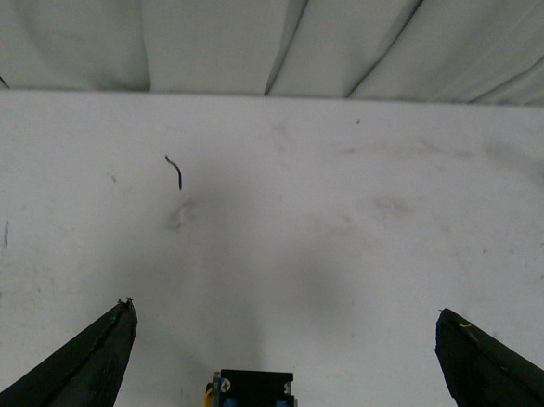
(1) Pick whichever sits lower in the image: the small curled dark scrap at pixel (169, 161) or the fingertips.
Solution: The fingertips are lower in the image.
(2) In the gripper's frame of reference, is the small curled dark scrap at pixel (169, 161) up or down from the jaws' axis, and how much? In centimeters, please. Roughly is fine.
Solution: It's 4 centimeters down in the gripper's frame.
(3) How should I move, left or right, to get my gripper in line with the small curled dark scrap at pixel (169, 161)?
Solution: Going by the photo, left.
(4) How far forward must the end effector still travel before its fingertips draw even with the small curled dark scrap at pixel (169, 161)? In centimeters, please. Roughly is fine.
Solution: Around 21 centimeters to go.
